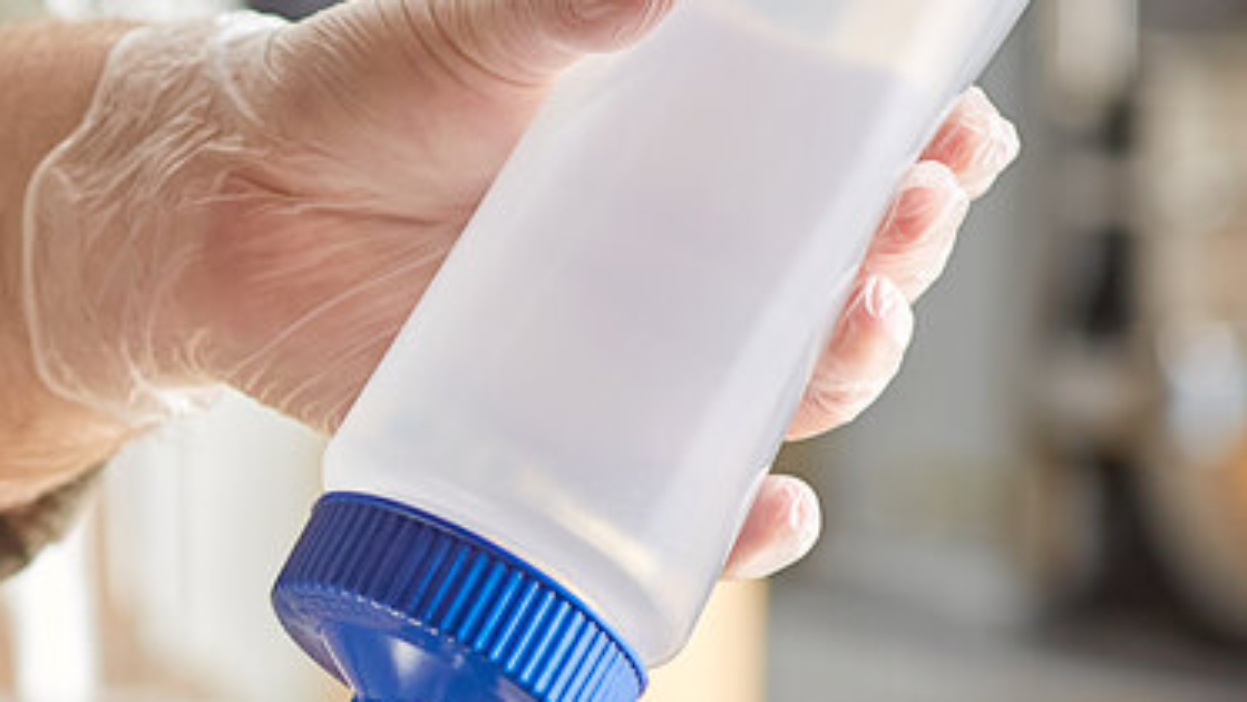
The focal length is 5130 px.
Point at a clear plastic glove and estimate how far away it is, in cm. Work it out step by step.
Pixel: (372, 198)
Opposite edges: (25, 212), (994, 178)
Size in the image = sqrt((994 - 25)^2 + (212 - 178)^2) = 970 px
Physical size ≈ 18.8 cm
Distance = focal length * physical size / size in the image = 5130 * 18.8 / 970 = 99.4 cm
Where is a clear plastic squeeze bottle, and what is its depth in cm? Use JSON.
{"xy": [737, 135], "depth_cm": 85.0}
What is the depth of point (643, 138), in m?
0.856
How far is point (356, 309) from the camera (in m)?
0.998
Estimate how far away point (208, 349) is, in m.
1.027
